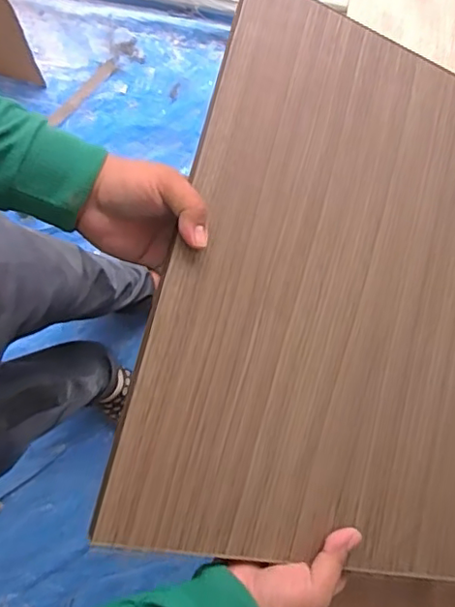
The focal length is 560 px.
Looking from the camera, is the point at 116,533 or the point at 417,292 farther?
the point at 417,292

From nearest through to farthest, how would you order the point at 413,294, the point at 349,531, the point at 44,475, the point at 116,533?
the point at 116,533 < the point at 349,531 < the point at 413,294 < the point at 44,475

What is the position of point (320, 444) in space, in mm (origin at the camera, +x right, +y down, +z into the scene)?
(79, 116, 476)

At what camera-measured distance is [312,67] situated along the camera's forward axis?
0.48 metres

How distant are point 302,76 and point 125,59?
98.1cm

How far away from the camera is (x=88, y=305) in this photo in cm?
94.4

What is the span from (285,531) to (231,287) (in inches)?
7.94

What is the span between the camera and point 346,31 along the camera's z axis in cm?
49.2

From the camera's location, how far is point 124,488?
0.42 meters

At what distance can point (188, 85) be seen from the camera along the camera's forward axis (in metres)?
1.32

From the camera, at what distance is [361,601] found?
1.974 feet

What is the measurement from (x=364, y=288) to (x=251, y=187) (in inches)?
5.51

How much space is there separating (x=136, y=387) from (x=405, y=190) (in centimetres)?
30.1

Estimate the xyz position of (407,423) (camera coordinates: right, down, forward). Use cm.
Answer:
(16.7, 11.0, 52.0)

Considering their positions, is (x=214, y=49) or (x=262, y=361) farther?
(x=214, y=49)

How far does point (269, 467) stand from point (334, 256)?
0.18m

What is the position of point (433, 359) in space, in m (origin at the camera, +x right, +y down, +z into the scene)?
(0.199, 0.053, 0.535)

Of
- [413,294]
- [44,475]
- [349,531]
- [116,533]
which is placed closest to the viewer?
[116,533]

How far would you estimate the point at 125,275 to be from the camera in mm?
1094

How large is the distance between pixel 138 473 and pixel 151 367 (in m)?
0.07

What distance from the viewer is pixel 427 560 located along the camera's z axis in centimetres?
51.3

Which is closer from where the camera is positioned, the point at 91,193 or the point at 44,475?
the point at 91,193

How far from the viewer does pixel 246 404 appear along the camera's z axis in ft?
1.46
